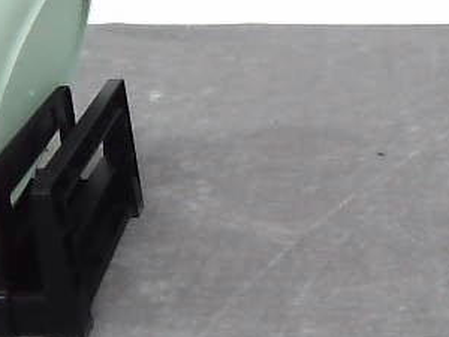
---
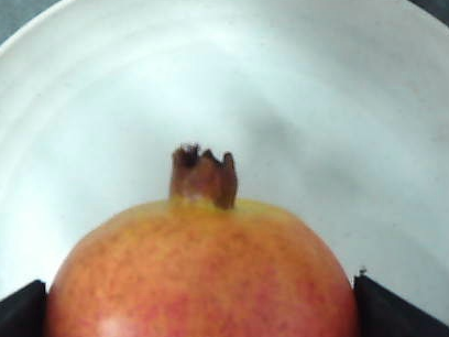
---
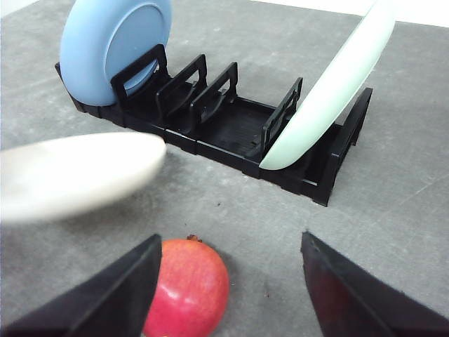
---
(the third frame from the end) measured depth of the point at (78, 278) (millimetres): 299
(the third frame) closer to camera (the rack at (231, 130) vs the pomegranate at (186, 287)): pomegranate
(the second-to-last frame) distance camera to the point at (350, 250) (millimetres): 162
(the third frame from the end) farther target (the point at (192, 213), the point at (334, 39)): point at (334, 39)
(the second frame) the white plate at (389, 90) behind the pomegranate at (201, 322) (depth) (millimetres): 70
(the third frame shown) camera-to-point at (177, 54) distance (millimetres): 583
